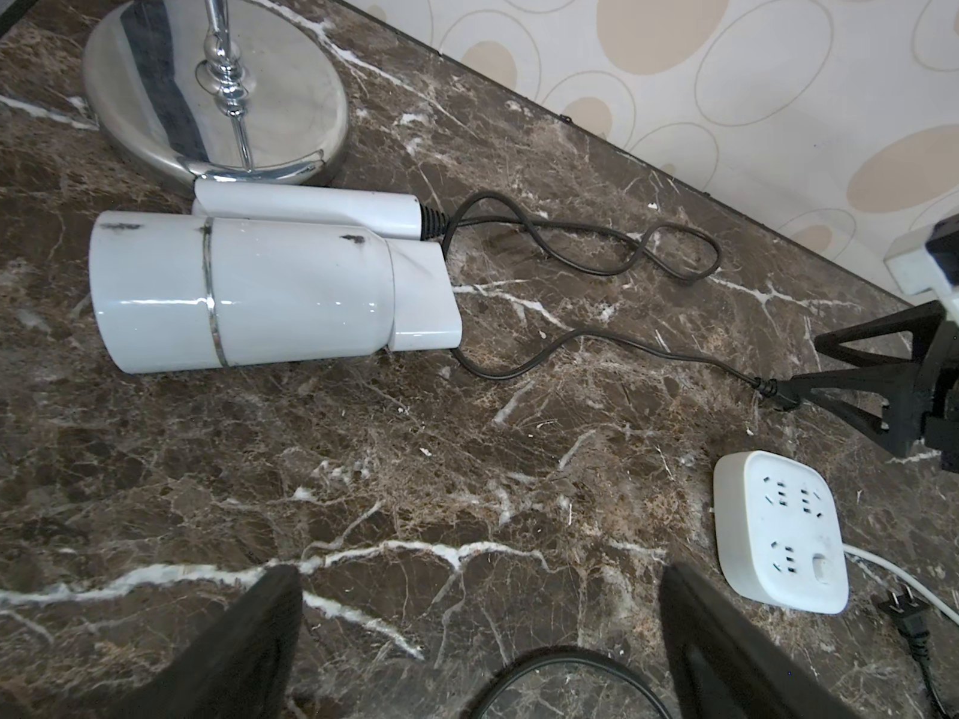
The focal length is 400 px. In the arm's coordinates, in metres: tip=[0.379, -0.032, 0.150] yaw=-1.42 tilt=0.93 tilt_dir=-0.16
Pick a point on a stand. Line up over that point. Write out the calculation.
Stand: at (218, 93)
Where the gripper would land: (380, 561)
Error right in the image ≈ -0.124 m
Error up in the image ≈ 0.245 m
Image right, in the arm's axes = (cos(yaw), sin(yaw)) = (cos(-1.42), sin(-1.42)) = (0.150, -0.989)
Image up, in the arm's axes = (-sin(yaw), cos(yaw)) = (0.989, 0.150)
Move = error right × image right + error up × image up = -0.124 × (0.150, -0.989) + 0.245 × (0.989, 0.150) = (0.224, 0.159) m
Goal = tip + move = (0.379, -0.032) + (0.224, 0.159) = (0.603, 0.127) m
Distance to move = √(0.224² + 0.159²) = 0.275 m
Lined up to begin with (within 0.02 m)? 0.275 ≥ 0.02, so no
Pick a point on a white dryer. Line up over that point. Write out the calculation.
White dryer: at (256, 293)
Where the gripper would land: (380, 561)
Error right in the image ≈ -0.072 m
Error up in the image ≈ 0.102 m
Image right, in the arm's axes = (cos(yaw), sin(yaw)) = (cos(-1.42), sin(-1.42)) = (0.150, -0.989)
Image up, in the arm's axes = (-sin(yaw), cos(yaw)) = (0.989, 0.150)
Move = error right × image right + error up × image up = -0.072 × (0.150, -0.989) + 0.102 × (0.989, 0.150) = (0.090, 0.087) m
Goal = tip + move = (0.379, -0.032) + (0.090, 0.087) = (0.469, 0.055) m
Distance to move = √(0.090² + 0.087²) = 0.125 m
Lined up to begin with (within 0.02 m)? 0.125 ≥ 0.02, so no
